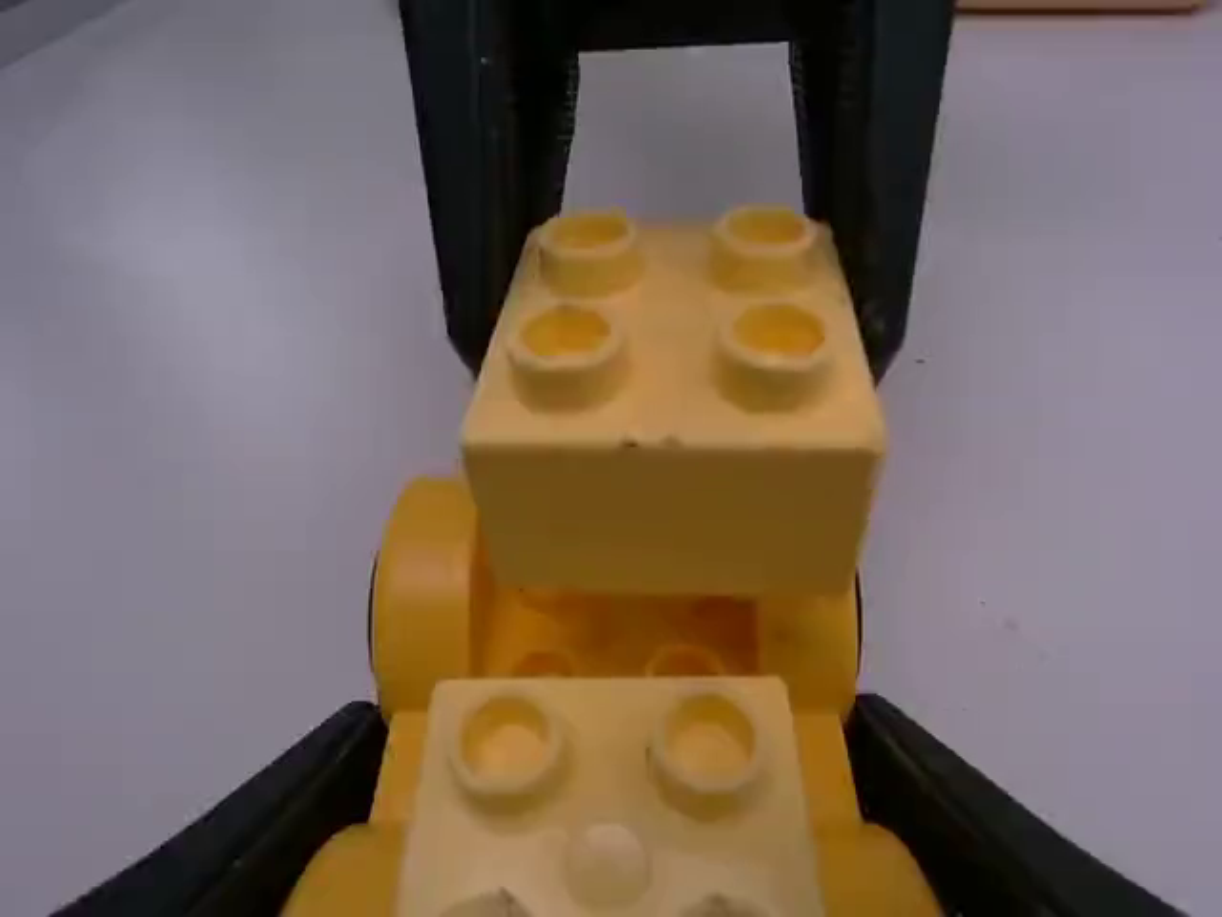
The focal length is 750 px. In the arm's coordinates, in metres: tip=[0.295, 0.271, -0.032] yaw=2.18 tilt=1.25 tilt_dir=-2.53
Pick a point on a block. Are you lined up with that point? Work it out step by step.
Block: at (676, 434)
Going straight down, the gripper lands at: (618, 742)
Offset right in the picture ~ 0.006 m
Offset up in the picture ~ 0.001 m
Picture right, in the arm's axes = (cos(yaw), sin(yaw)) = (cos(2.18), sin(2.18)) = (-0.572, 0.820)
Picture up, in the arm's axes = (-sin(yaw), cos(yaw)) = (-0.820, -0.572)
Move = offset right * picture right + offset up * picture up = 0.006 * (-0.572, 0.820) + 0.001 * (-0.820, -0.572) = (-0.004, 0.004) m
New position = tip + move = (0.295, 0.271) + (-0.004, 0.004) = (0.291, 0.275) m
Length of the move = sqrt((-0.004)**2 + 0.004**2) = 0.006 m
Lined up (within 0.02 m)? 0.006 < 0.02, so yes
